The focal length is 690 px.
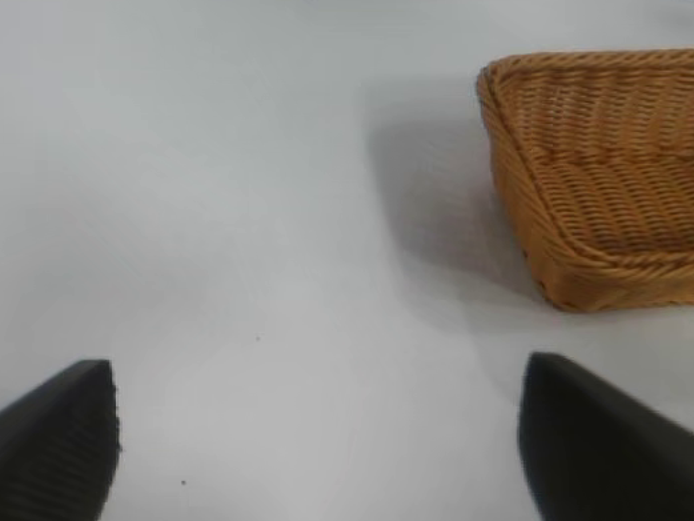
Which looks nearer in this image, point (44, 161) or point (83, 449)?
point (83, 449)

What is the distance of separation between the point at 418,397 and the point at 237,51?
36.6cm

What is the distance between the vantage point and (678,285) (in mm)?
396

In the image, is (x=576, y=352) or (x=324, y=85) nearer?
(x=576, y=352)

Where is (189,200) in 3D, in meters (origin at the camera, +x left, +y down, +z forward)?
(0.114, -0.044, 0.496)

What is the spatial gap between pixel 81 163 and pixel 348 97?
222mm

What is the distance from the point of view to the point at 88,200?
0.489 meters

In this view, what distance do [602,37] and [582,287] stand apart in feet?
1.210

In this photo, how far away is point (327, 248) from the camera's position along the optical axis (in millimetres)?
478

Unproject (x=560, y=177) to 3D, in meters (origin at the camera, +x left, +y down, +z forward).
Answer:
(-0.158, -0.061, 0.518)

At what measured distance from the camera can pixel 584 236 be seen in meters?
0.483

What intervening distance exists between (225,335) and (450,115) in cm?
28.0

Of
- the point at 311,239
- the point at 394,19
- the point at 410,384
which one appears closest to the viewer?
the point at 410,384

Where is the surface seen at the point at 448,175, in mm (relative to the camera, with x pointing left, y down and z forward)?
(-78, -66, 534)

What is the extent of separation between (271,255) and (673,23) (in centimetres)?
49.2

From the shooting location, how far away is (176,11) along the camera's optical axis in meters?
0.647

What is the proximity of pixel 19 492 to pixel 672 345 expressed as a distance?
1.440 feet

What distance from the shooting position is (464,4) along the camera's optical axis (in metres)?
0.690

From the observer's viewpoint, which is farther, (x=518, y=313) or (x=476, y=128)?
(x=476, y=128)

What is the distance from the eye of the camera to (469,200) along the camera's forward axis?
518 mm

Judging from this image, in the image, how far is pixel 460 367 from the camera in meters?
0.426

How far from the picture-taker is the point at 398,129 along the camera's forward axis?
56.3 cm

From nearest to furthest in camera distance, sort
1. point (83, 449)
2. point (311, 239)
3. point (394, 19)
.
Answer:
point (83, 449), point (311, 239), point (394, 19)
